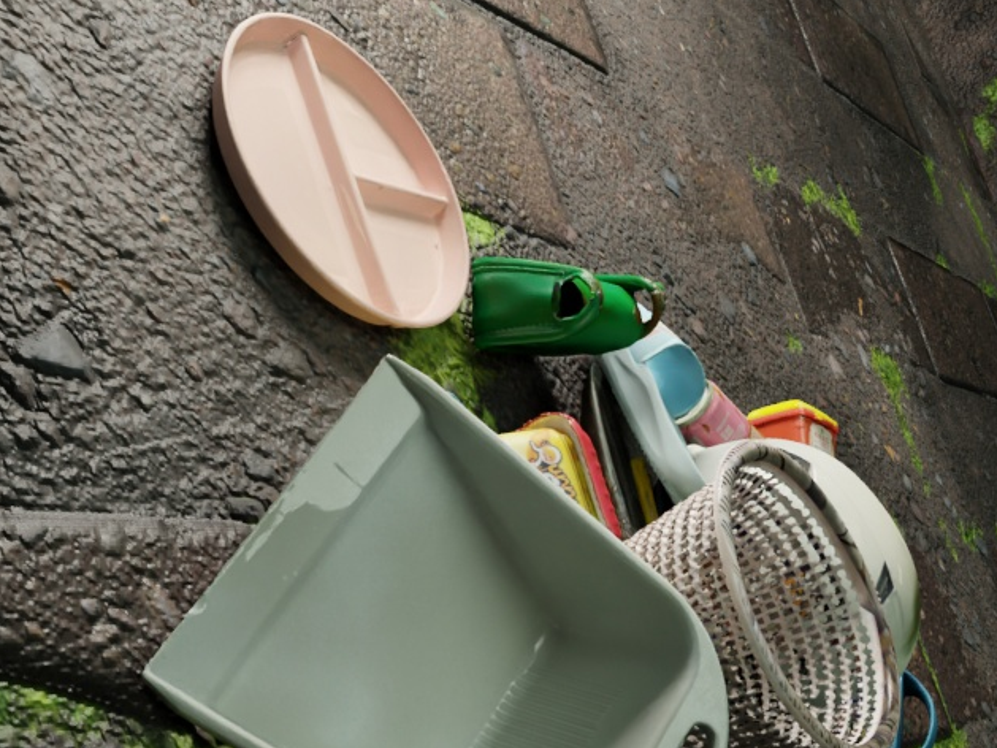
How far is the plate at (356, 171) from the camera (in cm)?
98.9
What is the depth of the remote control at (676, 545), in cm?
120.3
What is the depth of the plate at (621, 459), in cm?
111.6
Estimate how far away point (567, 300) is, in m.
1.05
